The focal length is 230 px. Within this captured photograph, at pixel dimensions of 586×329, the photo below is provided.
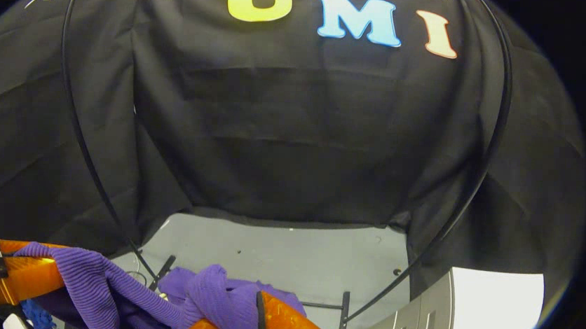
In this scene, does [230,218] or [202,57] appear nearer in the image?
[202,57]

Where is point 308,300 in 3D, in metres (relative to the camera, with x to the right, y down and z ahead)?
(0.094, 0.664, 0.811)

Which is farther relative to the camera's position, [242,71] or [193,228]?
[193,228]

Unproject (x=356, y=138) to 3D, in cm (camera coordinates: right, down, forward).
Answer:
(27.1, -12.6, 92.3)

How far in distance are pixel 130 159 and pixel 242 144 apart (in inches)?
21.63

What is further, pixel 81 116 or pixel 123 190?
pixel 123 190

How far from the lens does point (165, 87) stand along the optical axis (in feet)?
2.689

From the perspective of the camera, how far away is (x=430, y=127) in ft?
2.850

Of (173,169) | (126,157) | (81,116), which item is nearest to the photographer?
(81,116)

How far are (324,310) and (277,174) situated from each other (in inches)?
28.70

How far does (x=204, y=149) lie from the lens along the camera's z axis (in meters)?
0.972

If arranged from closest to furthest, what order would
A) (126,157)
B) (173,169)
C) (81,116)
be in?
(81,116)
(126,157)
(173,169)

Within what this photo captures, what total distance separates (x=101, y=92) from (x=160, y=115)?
0.323m

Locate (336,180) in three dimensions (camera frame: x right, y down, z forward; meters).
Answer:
(0.207, 0.080, 1.038)

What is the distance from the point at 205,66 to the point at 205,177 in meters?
0.608

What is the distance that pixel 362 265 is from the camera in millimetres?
996

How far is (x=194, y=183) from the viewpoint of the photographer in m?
1.114

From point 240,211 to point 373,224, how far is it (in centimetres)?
78.2

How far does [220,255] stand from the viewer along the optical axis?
101.8cm

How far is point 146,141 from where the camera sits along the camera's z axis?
0.947 m

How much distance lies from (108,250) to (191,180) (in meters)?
0.641

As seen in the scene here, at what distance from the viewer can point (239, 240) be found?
1.117 meters

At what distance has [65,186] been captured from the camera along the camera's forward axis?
0.528 meters
